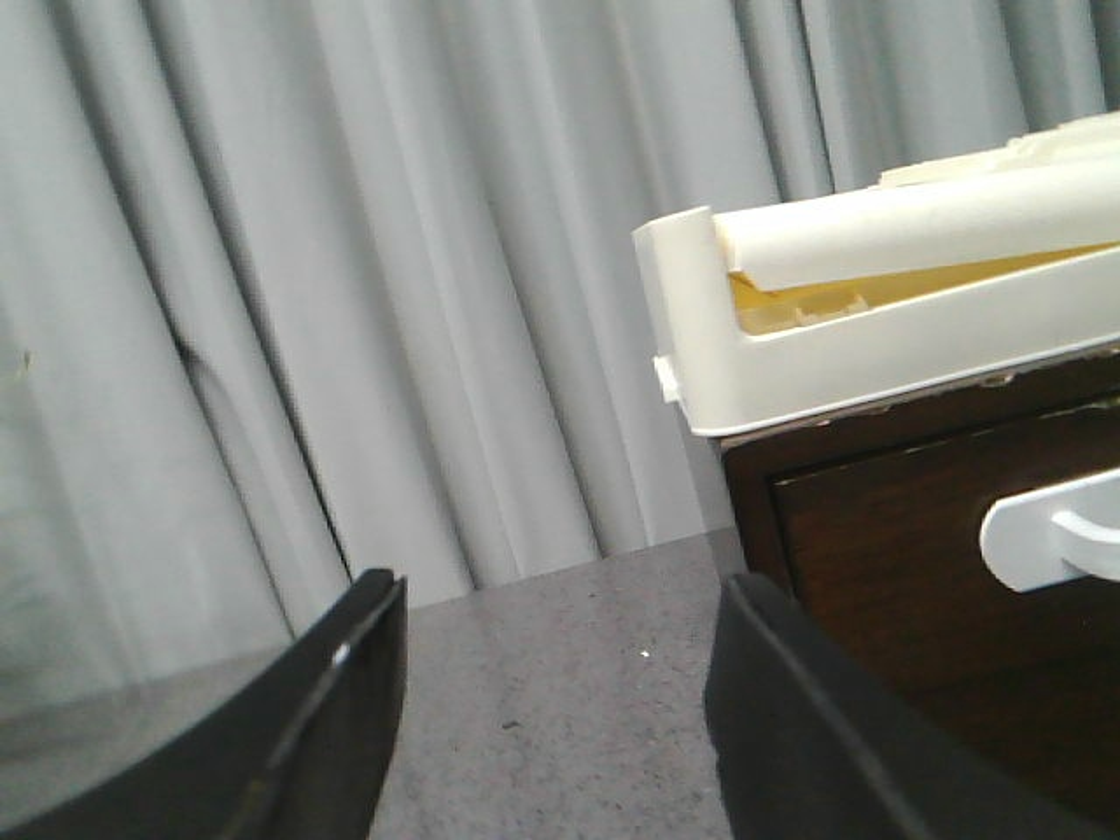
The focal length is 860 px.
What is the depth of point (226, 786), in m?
0.066
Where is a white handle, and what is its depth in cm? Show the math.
Pixel: (1050, 525)
Endpoints: (1046, 486), (1057, 583)
Size in pixels = sqrt((1057 - 1046)^2 + (583 - 486)^2) = 98 px
Physical size ≈ 3.0 cm
Distance = focal length * physical size / size in pixels = 860 * 3.0 / 98 = 26.3 cm
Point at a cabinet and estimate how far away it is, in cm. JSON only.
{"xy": [910, 562], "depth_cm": 27.0}
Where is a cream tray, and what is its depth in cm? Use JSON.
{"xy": [840, 315], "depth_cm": 27.4}
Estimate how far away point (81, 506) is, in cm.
83.9
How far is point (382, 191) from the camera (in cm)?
78.5
